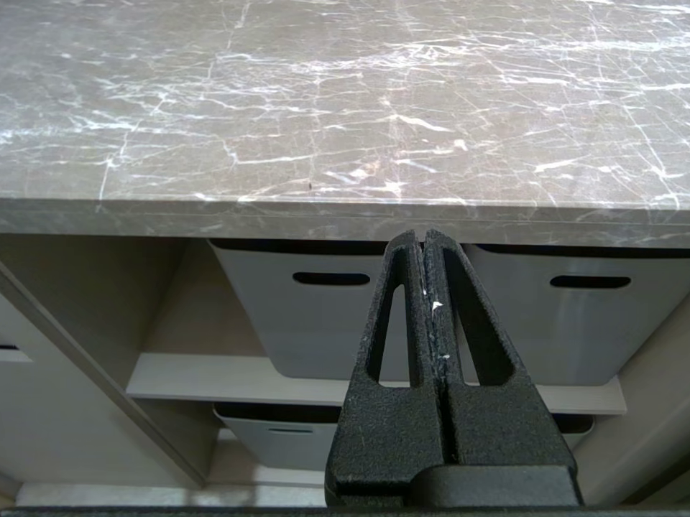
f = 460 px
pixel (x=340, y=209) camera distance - 312 mm
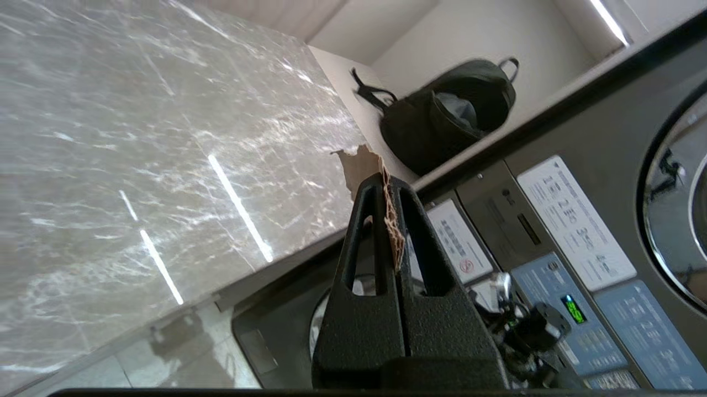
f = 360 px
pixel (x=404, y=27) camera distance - 1173 mm
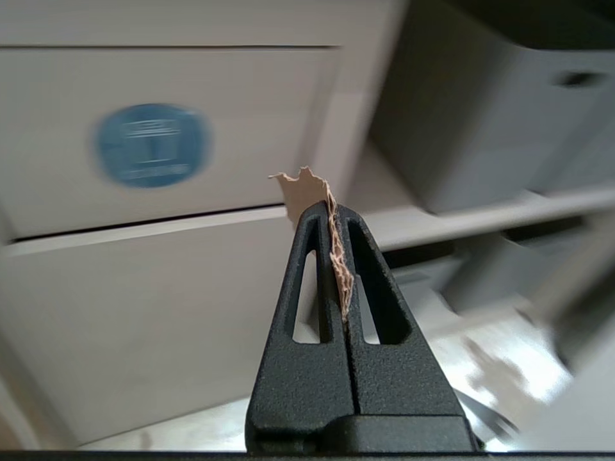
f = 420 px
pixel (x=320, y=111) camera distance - 407 mm
